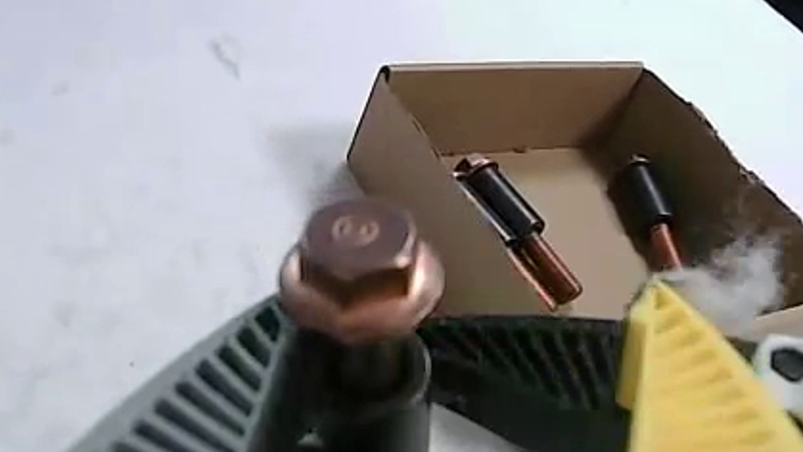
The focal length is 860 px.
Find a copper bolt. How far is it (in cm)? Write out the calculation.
Position in the image: (361, 278)
Opposite edges: (300, 242), (432, 308)
Apparent size = sqrt((432 - 300)^2 + (308 - 242)^2) = 148 px
Real size ≈ 2.0 cm
Depth = focal length * real size / apparent size = 860 * 2.0 / 148 = 11.6 cm
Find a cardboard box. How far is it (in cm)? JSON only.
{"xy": [562, 125], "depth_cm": 41.0}
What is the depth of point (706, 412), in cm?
9.8
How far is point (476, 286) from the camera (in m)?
0.294
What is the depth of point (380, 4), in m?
0.478
